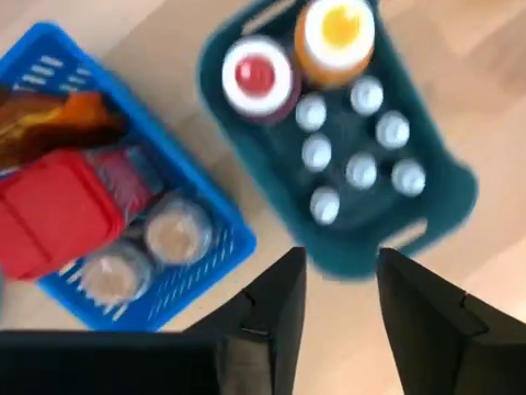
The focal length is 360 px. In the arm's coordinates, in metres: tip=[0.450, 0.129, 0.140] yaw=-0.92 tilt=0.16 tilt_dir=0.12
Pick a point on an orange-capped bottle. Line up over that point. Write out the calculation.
Orange-capped bottle: pixel (335, 26)
Going straight down, the gripper lands at: (310, 193)
Error right in the picture ≈ 0.003 m
Error up in the picture ≈ 0.077 m
Picture right, in the arm's axes = (cos(yaw), sin(yaw)) = (cos(-0.92), sin(-0.92)) = (0.606, -0.796)
Picture up, in the arm's axes = (-sin(yaw), cos(yaw)) = (0.796, 0.606)
Move = error right · picture right + error up · picture up = 0.003 · (0.606, -0.796) + 0.077 · (0.796, 0.606) = (0.063, 0.044) m
New position = tip + move = (0.450, 0.129) + (0.063, 0.044) = (0.513, 0.173) m
Length of the move = √(0.063² + 0.044²) = 0.077 m
Lined up before the move (within 0.02 m)? 0.077 ≥ 0.02, so no
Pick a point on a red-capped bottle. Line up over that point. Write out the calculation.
Red-capped bottle: pixel (255, 75)
Going straight down, the gripper lands at: (310, 193)
Error right in the picture ≈ -0.027 m
Error up in the picture ≈ 0.060 m
Picture right, in the arm's axes = (cos(yaw), sin(yaw)) = (cos(-0.92), sin(-0.92)) = (0.606, -0.796)
Picture up, in the arm's axes = (-sin(yaw), cos(yaw)) = (0.796, 0.606)
Move = error right · picture right + error up · picture up = -0.027 · (0.606, -0.796) + 0.060 · (0.796, 0.606) = (0.031, 0.058) m
New position = tip + move = (0.450, 0.129) + (0.031, 0.058) = (0.481, 0.187) m
Length of the move = √(0.031² + 0.058²) = 0.066 m
Lined up before the move (within 0.02 m)? 0.066 ≥ 0.02, so no
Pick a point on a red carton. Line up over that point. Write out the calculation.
Red carton: pixel (30, 214)
Going straight down, the gripper lands at: (310, 193)
Error right in the picture ≈ -0.133 m
Error up in the picture ≈ 0.002 m
Picture right, in the arm's axes = (cos(yaw), sin(yaw)) = (cos(-0.92), sin(-0.92)) = (0.606, -0.796)
Picture up, in the arm's axes = (-sin(yaw), cos(yaw)) = (0.796, 0.606)
Move = error right · picture right + error up · picture up = -0.133 · (0.606, -0.796) + 0.002 · (0.796, 0.606) = (-0.079, 0.107) m
New position = tip + move = (0.450, 0.129) + (-0.079, 0.107) = (0.371, 0.236) m
Length of the move = √((-0.079)² + 0.107²) = 0.133 m
Lined up before the move (within 0.02 m)? 0.133 ≥ 0.02, so no
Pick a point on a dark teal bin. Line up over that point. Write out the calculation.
Dark teal bin: pixel (435, 214)
Going straight down, the gripper lands at: (310, 193)
Error right in the picture ≈ 0.073 m
Error up in the picture ≈ -0.010 m
Picture right, in the arm's axes = (cos(yaw), sin(yaw)) = (cos(-0.92), sin(-0.92)) = (0.606, -0.796)
Picture up, in the arm's axes = (-sin(yaw), cos(yaw)) = (0.796, 0.606)
Move = error right · picture right + error up · picture up = 0.073 · (0.606, -0.796) + (-0.010) · (0.796, 0.606) = (0.036, -0.064) m
New position = tip + move = (0.450, 0.129) + (0.036, -0.064) = (0.486, 0.065) m
Length of the move = √(0.036² + (-0.064)²) = 0.073 m
Lined up before the move (within 0.02 m)? 0.073 ≥ 0.02, so no
